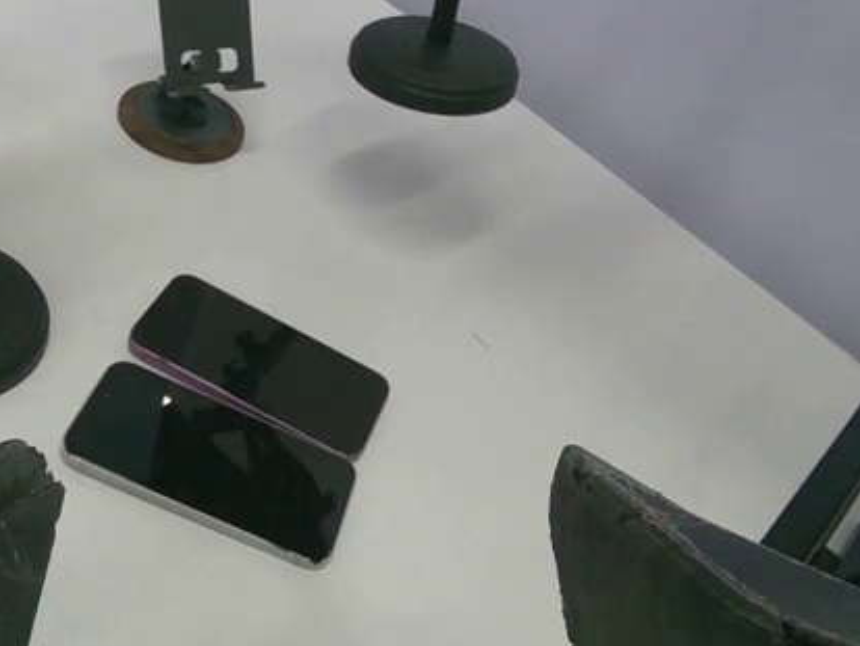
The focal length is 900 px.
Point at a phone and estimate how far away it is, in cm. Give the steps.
Position in the image: (169, 445)
Endpoints: (84, 408), (342, 519)
Apparent span = √((342 - 84)² + (519 - 408)²) = 281 px
Real span ≈ 14.4 cm
Depth = focal length · real span / apparent span = 900 · 14.4 / 281 = 46.1 cm
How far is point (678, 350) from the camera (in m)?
0.671
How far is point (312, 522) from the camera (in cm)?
46.0
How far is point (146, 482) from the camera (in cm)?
44.4
